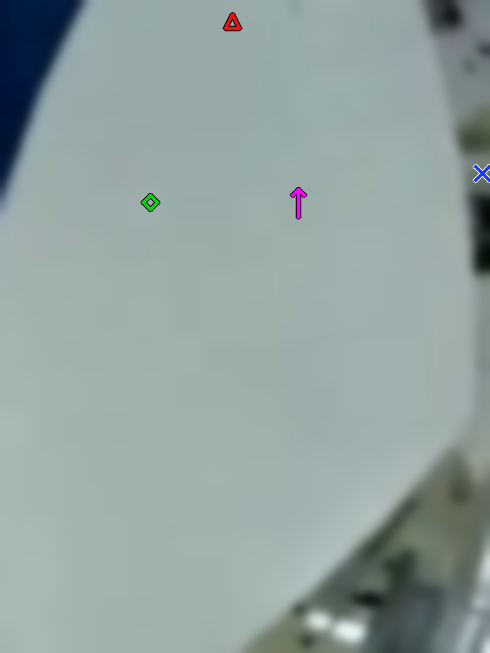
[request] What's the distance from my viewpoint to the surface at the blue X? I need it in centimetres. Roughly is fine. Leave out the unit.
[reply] 353
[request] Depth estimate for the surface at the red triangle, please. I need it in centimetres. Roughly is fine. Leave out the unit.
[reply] 26
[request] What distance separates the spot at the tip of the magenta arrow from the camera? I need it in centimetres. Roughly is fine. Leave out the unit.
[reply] 30
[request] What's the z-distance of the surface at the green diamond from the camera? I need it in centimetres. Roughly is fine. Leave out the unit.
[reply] 20
